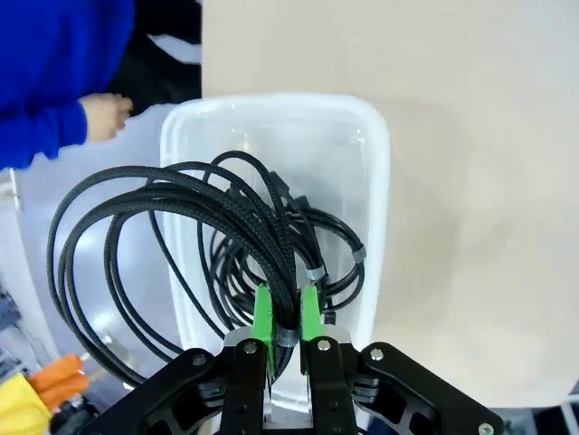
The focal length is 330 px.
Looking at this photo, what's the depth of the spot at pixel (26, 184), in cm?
206.9
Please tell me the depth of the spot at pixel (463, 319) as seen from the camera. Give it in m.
0.365
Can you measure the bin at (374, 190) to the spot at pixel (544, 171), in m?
0.224
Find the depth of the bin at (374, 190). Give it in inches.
9.8
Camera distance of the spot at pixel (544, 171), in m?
0.285
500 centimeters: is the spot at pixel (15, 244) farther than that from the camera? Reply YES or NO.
NO
